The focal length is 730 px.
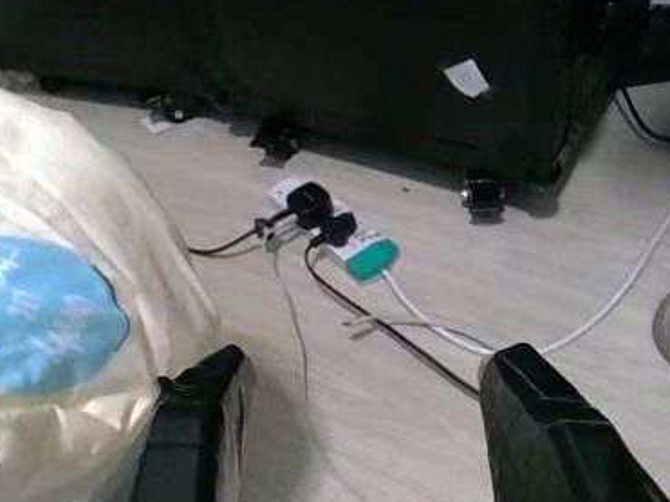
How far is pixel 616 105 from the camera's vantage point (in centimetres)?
99.2

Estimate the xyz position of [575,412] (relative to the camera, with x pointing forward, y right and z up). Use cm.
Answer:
(8.3, 2.7, -1.8)

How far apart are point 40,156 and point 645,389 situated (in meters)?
0.590

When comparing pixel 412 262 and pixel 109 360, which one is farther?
pixel 412 262

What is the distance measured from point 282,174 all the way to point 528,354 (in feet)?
2.939

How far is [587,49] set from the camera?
0.726m

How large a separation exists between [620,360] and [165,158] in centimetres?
65.4

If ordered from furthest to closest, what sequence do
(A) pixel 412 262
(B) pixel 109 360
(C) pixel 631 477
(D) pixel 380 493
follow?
(A) pixel 412 262, (D) pixel 380 493, (B) pixel 109 360, (C) pixel 631 477

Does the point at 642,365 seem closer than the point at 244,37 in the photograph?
Yes

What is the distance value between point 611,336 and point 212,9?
1.869 ft

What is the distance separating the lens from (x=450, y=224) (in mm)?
889

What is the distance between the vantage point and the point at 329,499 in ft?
2.177

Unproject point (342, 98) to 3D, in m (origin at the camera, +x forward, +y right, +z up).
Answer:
(0.870, 0.007, 0.179)

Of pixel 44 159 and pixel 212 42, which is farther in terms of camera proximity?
pixel 212 42

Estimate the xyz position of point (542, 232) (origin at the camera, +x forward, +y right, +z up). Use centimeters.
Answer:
(86.3, 23.9, 2.1)

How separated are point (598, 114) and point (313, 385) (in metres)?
0.529

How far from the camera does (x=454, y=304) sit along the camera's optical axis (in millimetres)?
808

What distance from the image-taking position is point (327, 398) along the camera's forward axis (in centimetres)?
74.6

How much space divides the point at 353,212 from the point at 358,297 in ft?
0.450

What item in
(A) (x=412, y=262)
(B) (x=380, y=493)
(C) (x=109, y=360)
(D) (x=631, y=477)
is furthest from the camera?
(A) (x=412, y=262)

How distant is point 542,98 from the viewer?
73.1 cm

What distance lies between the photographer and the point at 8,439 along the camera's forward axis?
281 mm

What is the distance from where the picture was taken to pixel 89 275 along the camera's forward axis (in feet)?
1.076
